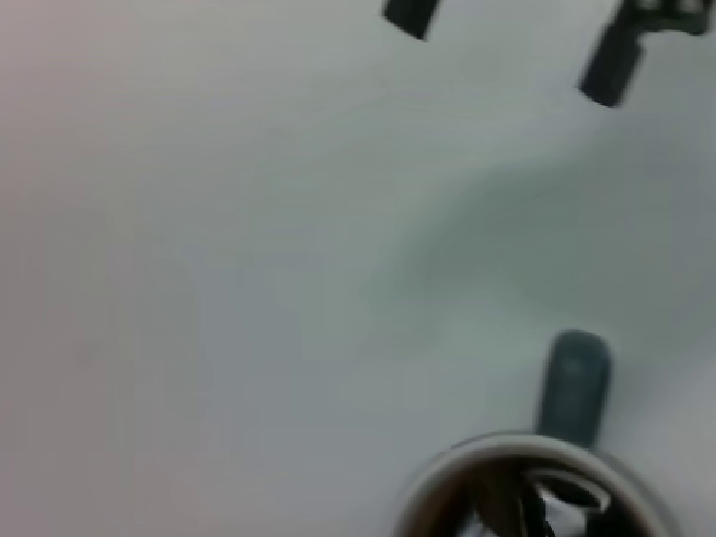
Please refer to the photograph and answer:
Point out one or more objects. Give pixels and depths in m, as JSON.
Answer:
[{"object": "cup", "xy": [424, 511], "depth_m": 0.247}]

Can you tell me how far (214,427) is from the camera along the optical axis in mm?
351

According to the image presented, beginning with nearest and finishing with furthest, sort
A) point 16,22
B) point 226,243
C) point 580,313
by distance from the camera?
point 580,313, point 226,243, point 16,22

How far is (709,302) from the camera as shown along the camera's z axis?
0.32 meters

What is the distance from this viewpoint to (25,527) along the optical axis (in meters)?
0.36

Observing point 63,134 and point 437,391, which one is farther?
point 63,134

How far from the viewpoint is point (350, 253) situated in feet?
1.17

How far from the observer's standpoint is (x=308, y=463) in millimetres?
337

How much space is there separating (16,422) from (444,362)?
183 millimetres

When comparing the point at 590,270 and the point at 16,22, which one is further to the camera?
the point at 16,22

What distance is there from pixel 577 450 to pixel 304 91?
215mm

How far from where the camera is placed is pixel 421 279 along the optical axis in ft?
1.13

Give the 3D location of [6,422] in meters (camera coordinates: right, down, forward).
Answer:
(-0.148, 0.065, 0.376)

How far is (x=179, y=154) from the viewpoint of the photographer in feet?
1.29

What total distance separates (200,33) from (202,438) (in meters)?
0.19

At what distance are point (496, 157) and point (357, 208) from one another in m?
0.06

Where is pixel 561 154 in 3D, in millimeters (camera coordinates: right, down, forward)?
(81, -45, 345)

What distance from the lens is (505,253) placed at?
33.9cm
